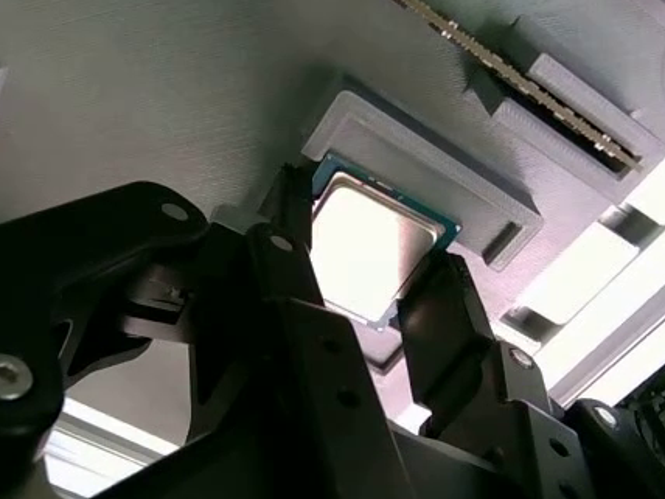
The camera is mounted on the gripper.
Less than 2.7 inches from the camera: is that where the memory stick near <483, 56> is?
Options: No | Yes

No

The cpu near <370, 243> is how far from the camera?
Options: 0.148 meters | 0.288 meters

0.148 meters

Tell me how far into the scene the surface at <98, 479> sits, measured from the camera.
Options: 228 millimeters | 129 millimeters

228 millimeters

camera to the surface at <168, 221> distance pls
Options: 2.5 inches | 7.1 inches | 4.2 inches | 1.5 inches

4.2 inches

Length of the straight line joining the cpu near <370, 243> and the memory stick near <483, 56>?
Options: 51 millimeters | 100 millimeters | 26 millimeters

51 millimeters

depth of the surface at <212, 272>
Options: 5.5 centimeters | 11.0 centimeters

11.0 centimeters

